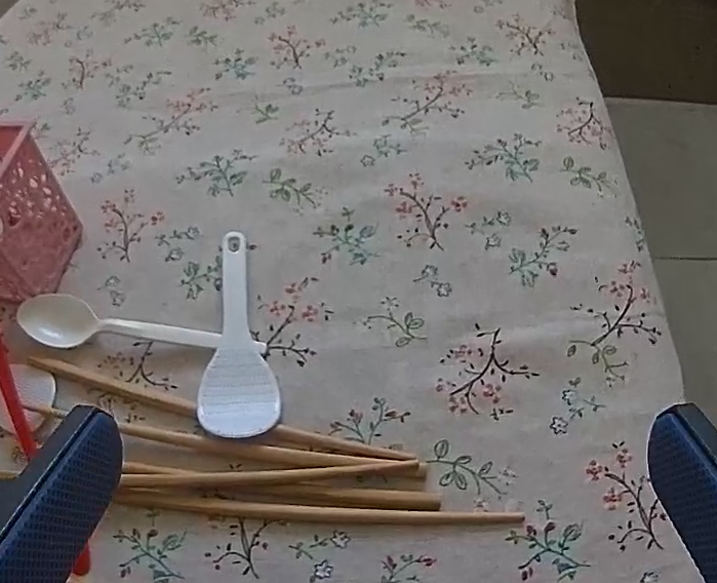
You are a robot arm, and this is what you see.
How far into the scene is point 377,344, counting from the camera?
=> Approximately 354 mm
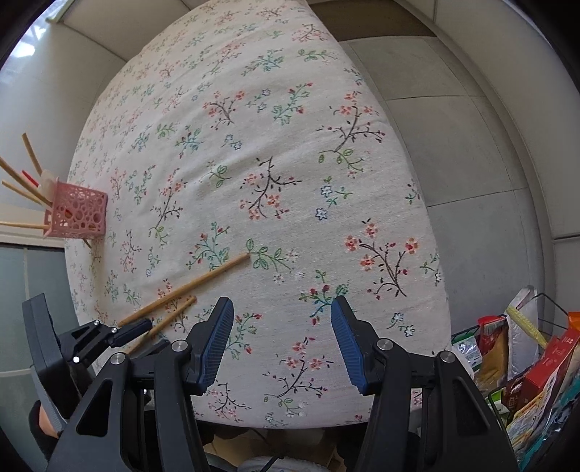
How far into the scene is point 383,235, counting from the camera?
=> Approximately 150 mm
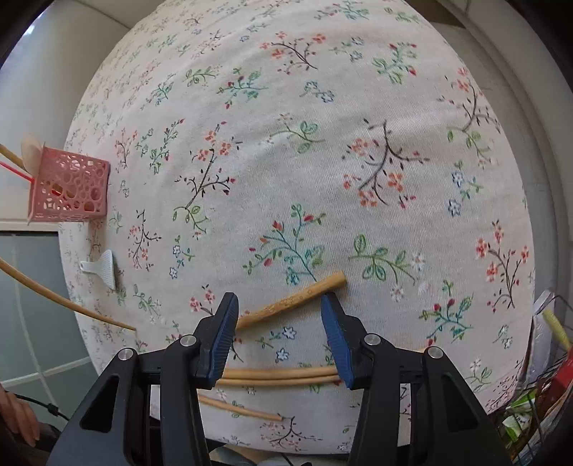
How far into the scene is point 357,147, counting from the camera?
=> Approximately 115 mm
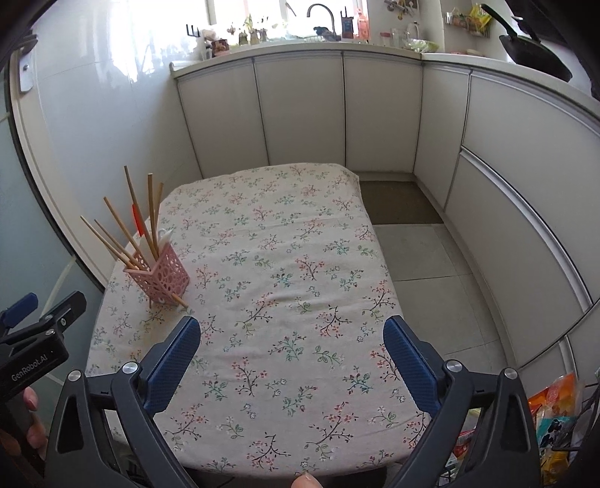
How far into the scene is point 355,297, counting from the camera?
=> Approximately 365 mm
